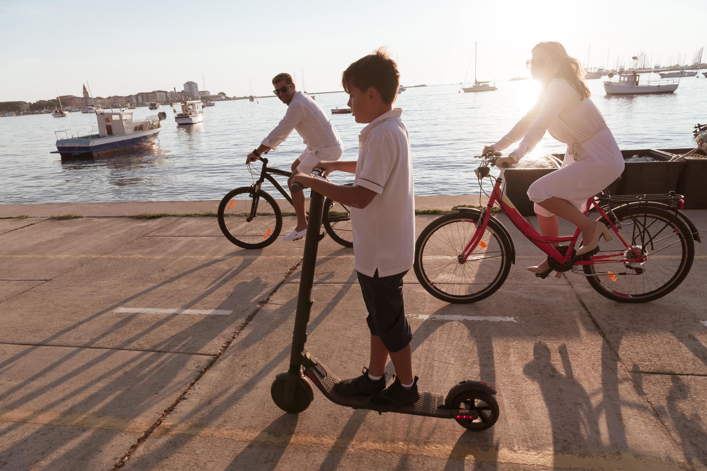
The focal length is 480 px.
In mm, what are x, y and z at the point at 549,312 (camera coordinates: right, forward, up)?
(1648, 4012, -649)

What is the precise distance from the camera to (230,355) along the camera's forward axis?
3547 millimetres

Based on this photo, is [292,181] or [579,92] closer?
[292,181]

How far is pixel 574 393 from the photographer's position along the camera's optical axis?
2918 millimetres

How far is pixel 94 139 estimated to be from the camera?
43.5 meters

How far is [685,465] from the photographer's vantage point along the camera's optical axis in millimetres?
2311

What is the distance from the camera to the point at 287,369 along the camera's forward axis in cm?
335

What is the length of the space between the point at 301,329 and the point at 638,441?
1863mm

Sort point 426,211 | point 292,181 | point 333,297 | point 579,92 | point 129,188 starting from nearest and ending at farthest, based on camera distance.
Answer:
1. point 292,181
2. point 579,92
3. point 333,297
4. point 426,211
5. point 129,188

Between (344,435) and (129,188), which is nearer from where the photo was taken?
(344,435)

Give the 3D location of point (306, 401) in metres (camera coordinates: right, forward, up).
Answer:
(-0.27, 2.80, -0.97)

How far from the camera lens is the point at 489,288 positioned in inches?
167

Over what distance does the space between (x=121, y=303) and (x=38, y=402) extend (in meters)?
1.61

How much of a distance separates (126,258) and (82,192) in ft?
74.3

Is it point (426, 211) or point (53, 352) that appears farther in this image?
point (426, 211)

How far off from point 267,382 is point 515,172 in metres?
5.04

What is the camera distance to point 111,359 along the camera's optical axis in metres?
3.60

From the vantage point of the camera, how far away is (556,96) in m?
3.65

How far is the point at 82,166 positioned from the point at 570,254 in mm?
41971

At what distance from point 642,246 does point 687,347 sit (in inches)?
36.0

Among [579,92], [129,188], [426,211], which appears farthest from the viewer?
[129,188]

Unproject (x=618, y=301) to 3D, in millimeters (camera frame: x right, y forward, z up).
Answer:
(2296, 4141, -570)

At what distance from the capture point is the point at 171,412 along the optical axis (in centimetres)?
293
